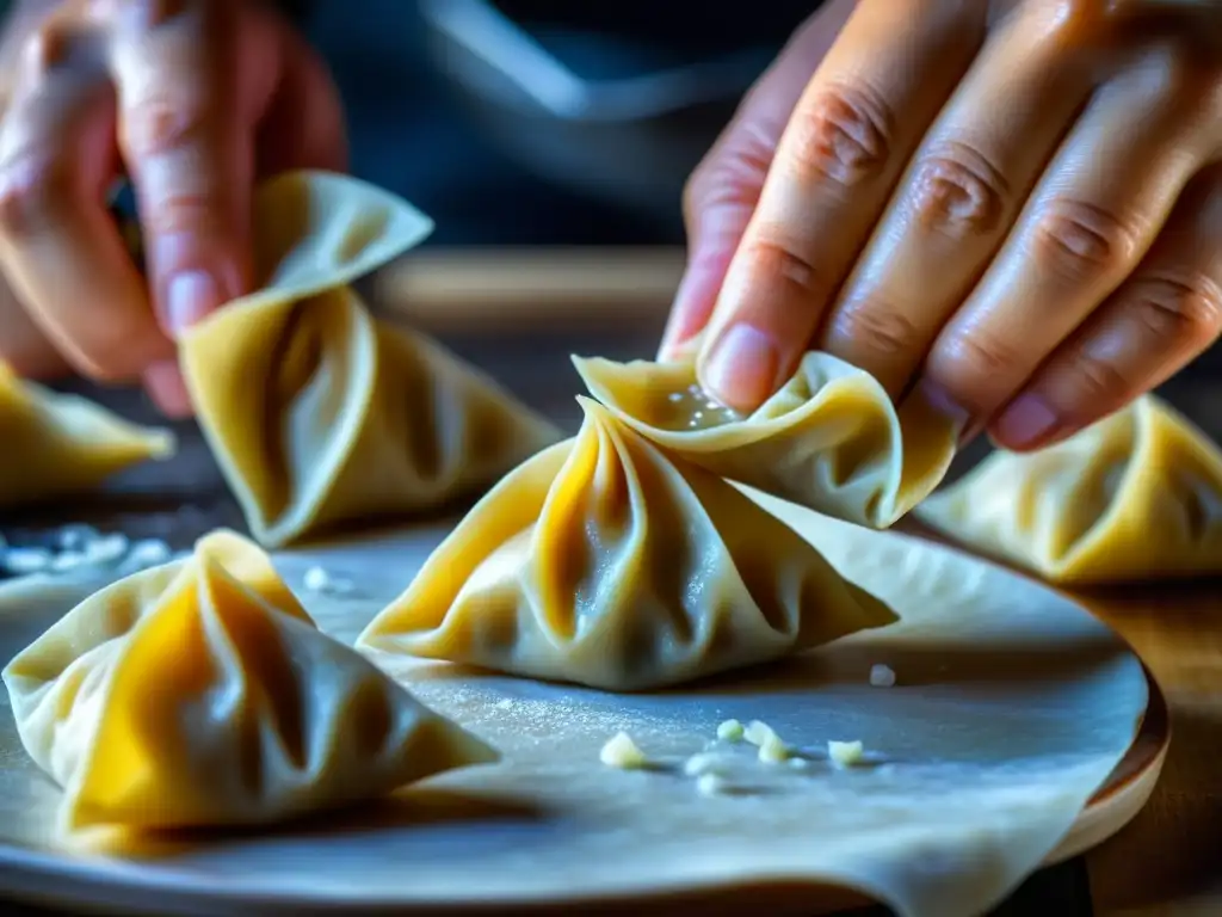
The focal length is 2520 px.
How long is the dumpling seen at (618, 574) please? (in cm)
8.3 cm.
